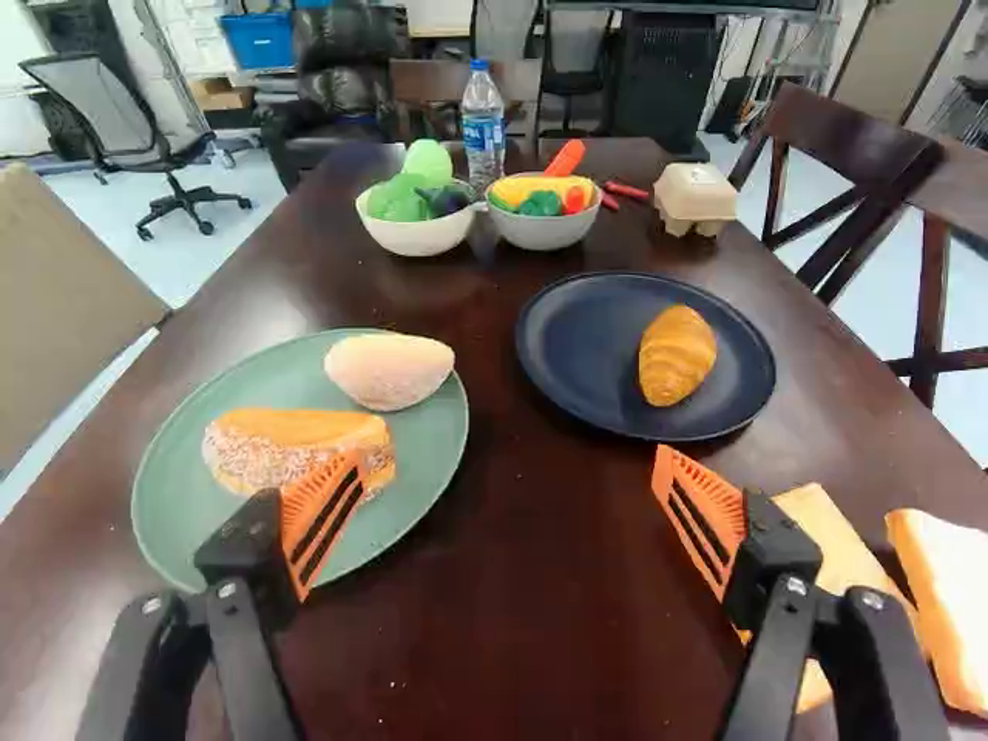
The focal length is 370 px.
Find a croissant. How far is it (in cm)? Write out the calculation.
Location: (678, 355)
Edge pixels: (638, 355), (715, 355)
Apparent size = 715 - 638 = 77 px
True size ≈ 6.8 cm
Distance = focal length · true size / apparent size = 370 · 6.8 / 77 = 32.7 cm
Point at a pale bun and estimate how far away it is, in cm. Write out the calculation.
Location: (389, 372)
Edge pixels: (324, 372), (453, 372)
Apparent size = 453 - 324 = 129 px
True size ≈ 10.9 cm
Distance = focal length · true size / apparent size = 370 · 10.9 / 129 = 31.3 cm
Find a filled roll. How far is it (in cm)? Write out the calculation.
Location: (270, 448)
Edge pixels: (203, 451), (391, 451)
Apparent size = 391 - 203 = 188 px
True size ≈ 13.0 cm
Distance = focal length · true size / apparent size = 370 · 13.0 / 188 = 25.6 cm
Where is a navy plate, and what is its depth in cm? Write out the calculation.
Location: (575, 352)
Edge pixels: (516, 325), (772, 389)
Apparent size = √((772 - 516)² + (389 - 325)²) = 264 px
True size ≈ 25.0 cm
Distance = focal length · true size / apparent size = 370 · 25.0 / 264 = 35.0 cm
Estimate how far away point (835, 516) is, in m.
0.246
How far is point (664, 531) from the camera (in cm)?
26.0
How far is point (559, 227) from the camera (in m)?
0.485
